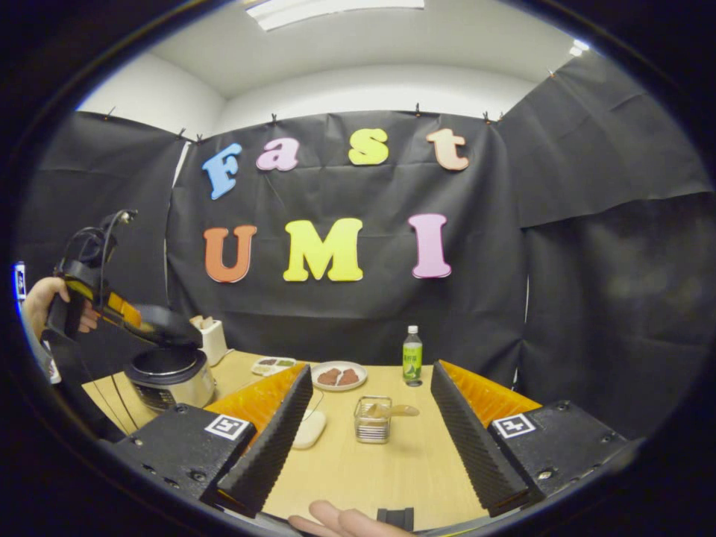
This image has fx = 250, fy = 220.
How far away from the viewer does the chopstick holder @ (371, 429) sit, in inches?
16.0in
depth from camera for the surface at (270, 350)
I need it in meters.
1.024m
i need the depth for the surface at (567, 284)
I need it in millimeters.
619mm
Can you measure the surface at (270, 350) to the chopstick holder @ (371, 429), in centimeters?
76.5cm
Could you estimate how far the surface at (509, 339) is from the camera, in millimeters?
873mm
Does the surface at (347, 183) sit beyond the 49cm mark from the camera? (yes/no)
yes
